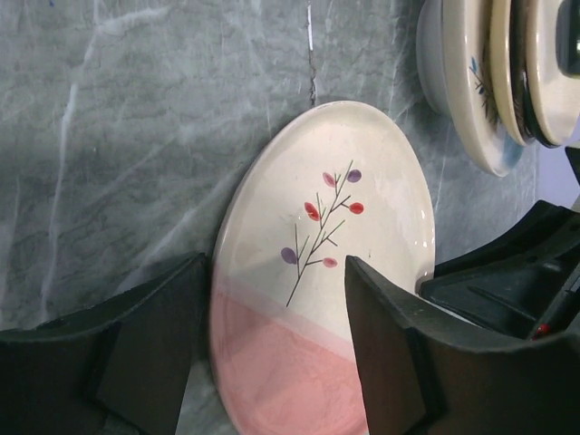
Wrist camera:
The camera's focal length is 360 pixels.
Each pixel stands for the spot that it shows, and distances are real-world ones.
point-to-point distance the point at (540, 277)–the point at (480, 178) ... 18 centimeters
closer: the point at (297, 127) or the point at (355, 122) ... The point at (297, 127)
the point at (304, 134) → the point at (480, 115) length ... 16 centimeters
distance camera to the point at (517, 17) ... 22 centimeters
distance camera to the point at (480, 178) ... 40 centimeters
